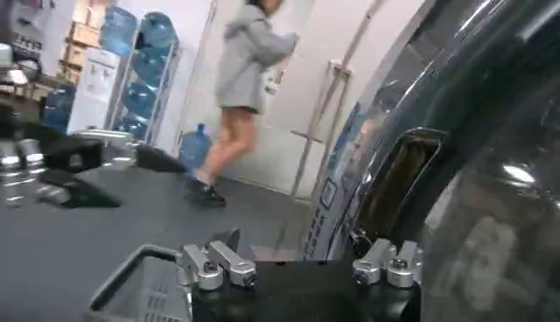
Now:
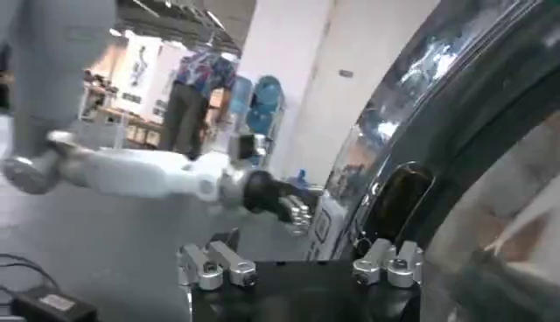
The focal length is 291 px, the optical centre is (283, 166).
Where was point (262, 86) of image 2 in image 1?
[150, 24]
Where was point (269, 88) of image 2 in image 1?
[158, 28]
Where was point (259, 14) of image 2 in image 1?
out of view
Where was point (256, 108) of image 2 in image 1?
[144, 51]
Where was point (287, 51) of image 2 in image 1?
out of view
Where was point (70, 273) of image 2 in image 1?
out of view
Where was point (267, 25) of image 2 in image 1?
out of view
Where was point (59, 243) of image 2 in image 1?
out of view
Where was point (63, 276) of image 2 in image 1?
out of view
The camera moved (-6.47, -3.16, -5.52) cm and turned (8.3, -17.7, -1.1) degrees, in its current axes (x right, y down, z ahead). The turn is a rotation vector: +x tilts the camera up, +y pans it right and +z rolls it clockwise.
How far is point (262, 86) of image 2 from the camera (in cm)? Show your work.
Match in image 1: (150, 24)
Lens distortion: small
With the camera's turn undone = (150, 24) rotated by (-8.3, 17.7, 1.1) degrees = (254, 81)
Parallax in x = 254 - 262 = -8 px, too small to triangulate
Depth: about 216.0 cm
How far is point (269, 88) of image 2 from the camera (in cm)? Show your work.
Match in image 1: (158, 28)
Lens distortion: small
With the camera's turn undone = (158, 28) rotated by (-8.3, 17.7, 1.1) degrees = (260, 84)
Parallax in x = 260 - 269 = -9 px, too small to triangulate
Depth: about 214.7 cm
